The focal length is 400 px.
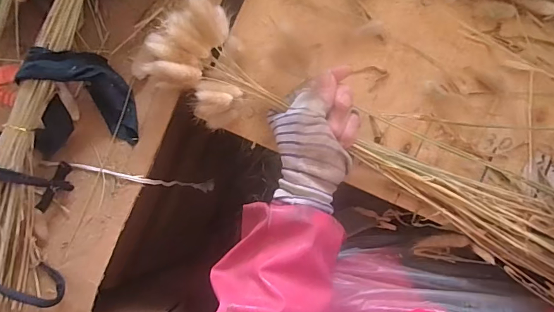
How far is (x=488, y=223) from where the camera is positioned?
0.366m

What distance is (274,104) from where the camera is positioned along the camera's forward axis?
0.377 meters

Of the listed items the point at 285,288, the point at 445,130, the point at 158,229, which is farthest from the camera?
the point at 158,229

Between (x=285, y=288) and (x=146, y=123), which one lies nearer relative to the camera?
(x=285, y=288)

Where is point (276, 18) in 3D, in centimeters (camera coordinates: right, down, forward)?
(-0.1, -14.5, 42.8)

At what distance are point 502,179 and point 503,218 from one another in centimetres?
4.5

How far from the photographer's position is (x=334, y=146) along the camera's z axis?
0.356 m

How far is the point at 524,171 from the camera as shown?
15.41 inches

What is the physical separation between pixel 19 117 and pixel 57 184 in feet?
0.237

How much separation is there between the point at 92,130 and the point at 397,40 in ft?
1.062

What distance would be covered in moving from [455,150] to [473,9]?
5.60 inches

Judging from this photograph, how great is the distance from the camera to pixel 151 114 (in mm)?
400

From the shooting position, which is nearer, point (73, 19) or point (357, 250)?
point (73, 19)

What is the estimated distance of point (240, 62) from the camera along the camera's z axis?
37.3cm

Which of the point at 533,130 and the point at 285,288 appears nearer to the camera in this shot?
the point at 285,288

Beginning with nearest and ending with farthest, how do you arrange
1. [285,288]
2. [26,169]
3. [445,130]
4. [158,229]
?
[285,288]
[26,169]
[445,130]
[158,229]

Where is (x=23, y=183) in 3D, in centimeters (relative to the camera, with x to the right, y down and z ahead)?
(-22.5, 2.5, 35.3)

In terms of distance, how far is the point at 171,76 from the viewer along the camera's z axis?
32.9 cm

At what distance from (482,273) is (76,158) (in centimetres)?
43.2

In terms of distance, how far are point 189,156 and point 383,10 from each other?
0.347 meters

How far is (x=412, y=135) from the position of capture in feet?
1.328

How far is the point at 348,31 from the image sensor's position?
416mm

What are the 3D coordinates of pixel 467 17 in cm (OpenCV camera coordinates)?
(19.2, -13.9, 40.8)
